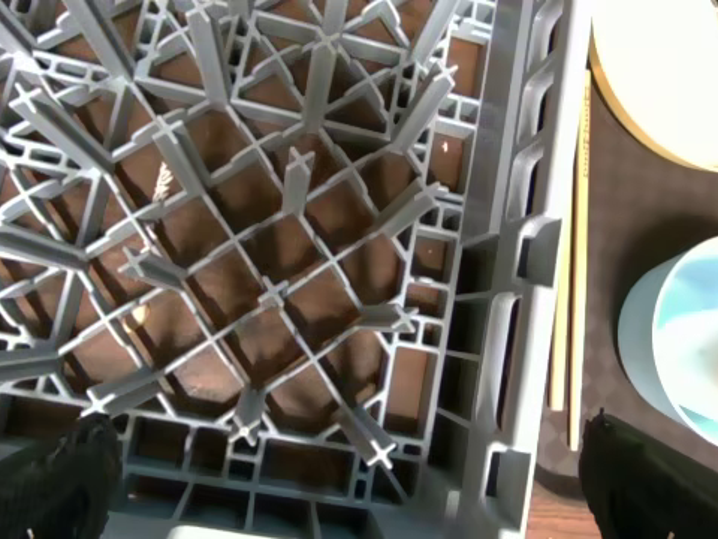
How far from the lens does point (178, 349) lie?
26.4 cm

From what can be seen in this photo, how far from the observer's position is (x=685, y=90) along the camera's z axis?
0.329 metres

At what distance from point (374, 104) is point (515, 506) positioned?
0.726 ft

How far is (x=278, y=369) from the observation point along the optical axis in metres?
0.272

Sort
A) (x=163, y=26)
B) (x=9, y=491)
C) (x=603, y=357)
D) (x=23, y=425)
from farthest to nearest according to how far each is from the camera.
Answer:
(x=603, y=357)
(x=163, y=26)
(x=23, y=425)
(x=9, y=491)

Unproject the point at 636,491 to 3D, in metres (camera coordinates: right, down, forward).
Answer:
(0.044, 0.035, 0.078)

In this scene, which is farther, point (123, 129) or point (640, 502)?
point (123, 129)

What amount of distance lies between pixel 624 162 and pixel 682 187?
0.146ft

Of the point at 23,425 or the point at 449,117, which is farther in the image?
the point at 449,117

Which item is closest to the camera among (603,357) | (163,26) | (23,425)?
(23,425)

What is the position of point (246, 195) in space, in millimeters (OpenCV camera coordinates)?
(-65, -43, 278)

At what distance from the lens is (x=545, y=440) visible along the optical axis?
291mm

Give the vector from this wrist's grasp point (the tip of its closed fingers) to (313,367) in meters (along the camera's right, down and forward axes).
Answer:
(-0.022, 0.022, 0.179)

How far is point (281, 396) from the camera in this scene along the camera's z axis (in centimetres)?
27.1

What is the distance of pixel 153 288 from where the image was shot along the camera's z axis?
0.871 ft

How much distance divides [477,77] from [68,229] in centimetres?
25.7

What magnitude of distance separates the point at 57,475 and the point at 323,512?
203mm

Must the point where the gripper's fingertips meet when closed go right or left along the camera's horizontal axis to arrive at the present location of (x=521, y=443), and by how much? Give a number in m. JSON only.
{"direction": "right", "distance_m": 0.066}

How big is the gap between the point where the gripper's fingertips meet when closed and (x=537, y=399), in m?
0.121

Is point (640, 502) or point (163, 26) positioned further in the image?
point (163, 26)

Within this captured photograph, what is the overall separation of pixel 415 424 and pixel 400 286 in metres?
0.080

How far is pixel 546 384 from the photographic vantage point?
29.2cm

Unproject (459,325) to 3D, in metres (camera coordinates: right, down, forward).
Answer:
(0.058, 0.032, 0.280)

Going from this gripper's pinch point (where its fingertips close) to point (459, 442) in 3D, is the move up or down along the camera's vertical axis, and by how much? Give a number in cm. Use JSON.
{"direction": "down", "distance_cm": 5.4}

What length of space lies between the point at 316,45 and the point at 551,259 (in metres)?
0.178

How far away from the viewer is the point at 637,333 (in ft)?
0.927

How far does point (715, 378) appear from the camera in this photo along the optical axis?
24.9 centimetres
